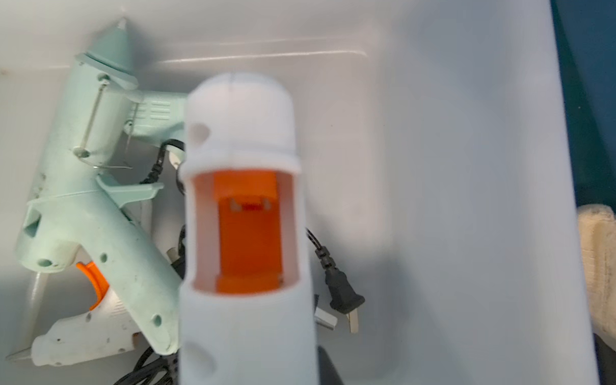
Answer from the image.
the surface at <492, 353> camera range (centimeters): 19.8
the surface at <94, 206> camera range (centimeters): 19.1
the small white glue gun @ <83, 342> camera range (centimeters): 21.8
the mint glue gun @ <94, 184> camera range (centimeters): 19.6
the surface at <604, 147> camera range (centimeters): 33.2
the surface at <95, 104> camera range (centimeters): 19.2
